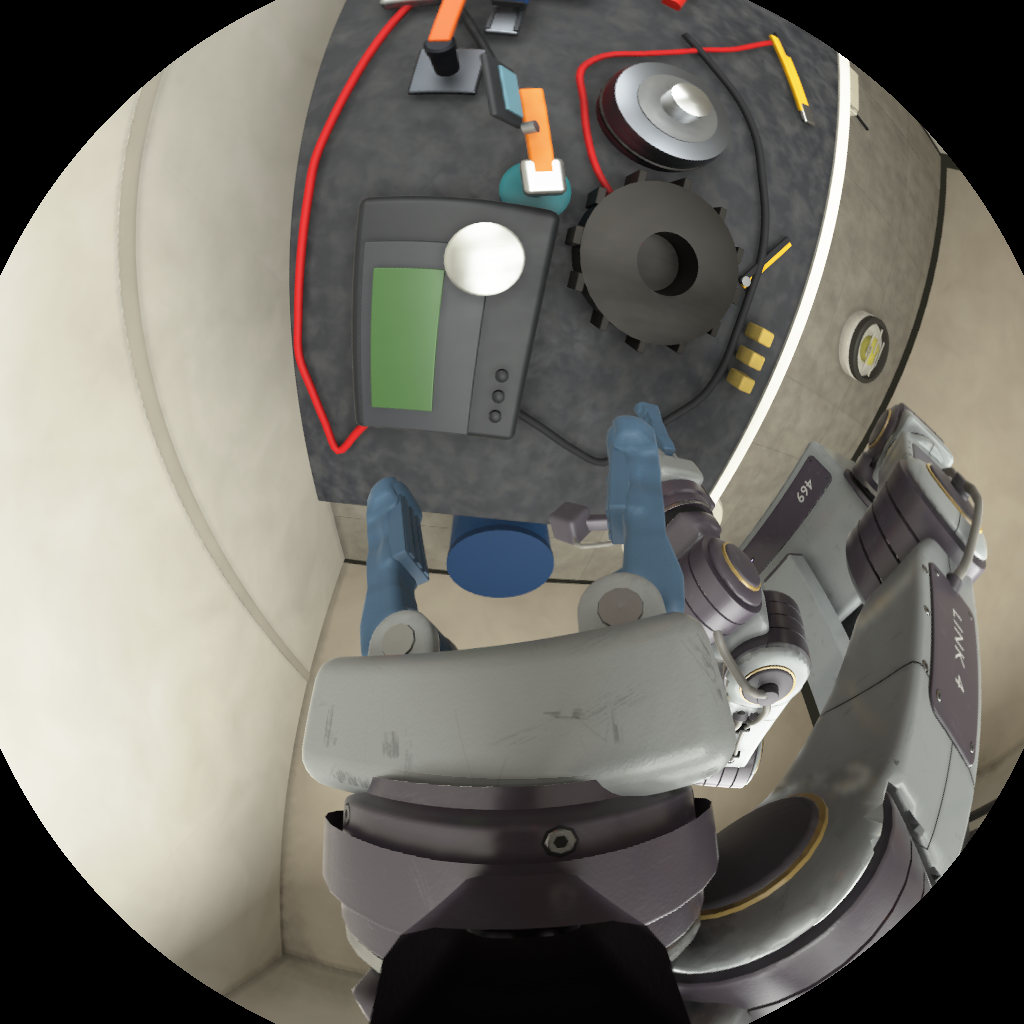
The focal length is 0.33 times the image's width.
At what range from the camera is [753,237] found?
339 millimetres

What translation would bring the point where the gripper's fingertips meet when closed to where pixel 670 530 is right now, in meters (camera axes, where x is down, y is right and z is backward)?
(0.029, 0.113, -0.097)

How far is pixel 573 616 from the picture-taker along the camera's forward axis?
2.170 metres

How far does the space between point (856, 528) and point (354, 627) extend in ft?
7.095

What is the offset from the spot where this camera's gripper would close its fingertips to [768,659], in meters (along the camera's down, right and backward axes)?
(0.106, 0.159, -0.031)

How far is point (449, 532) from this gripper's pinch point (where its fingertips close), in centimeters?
190.1

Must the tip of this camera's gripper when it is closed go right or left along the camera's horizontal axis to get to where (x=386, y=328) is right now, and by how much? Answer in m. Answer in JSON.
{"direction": "left", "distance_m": 0.175}

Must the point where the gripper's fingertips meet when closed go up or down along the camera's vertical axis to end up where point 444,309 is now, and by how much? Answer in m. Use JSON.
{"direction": "up", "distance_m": 0.262}

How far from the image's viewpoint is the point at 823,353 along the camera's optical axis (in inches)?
46.38

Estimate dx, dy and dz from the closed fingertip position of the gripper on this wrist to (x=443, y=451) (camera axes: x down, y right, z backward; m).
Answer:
(-0.100, -0.129, -0.512)

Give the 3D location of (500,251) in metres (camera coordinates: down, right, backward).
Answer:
(-0.328, -0.014, -0.340)

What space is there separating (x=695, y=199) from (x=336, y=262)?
542 millimetres

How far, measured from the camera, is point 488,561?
1.367 m

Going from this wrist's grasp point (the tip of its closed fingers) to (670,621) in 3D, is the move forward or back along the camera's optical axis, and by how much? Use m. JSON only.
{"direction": "back", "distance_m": 0.077}

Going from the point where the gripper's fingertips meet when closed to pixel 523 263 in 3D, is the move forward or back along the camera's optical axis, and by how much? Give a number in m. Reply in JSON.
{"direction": "forward", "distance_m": 0.231}

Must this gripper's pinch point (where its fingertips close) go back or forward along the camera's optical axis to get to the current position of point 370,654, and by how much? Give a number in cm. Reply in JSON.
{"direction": "back", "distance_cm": 5.1}

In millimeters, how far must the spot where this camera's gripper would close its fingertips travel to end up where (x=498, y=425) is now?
439

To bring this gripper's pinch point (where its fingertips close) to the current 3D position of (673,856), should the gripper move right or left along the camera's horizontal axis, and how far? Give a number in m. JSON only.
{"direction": "right", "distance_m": 0.020}

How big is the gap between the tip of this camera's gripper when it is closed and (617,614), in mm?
73

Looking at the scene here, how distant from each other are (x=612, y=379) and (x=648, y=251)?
9.29 inches
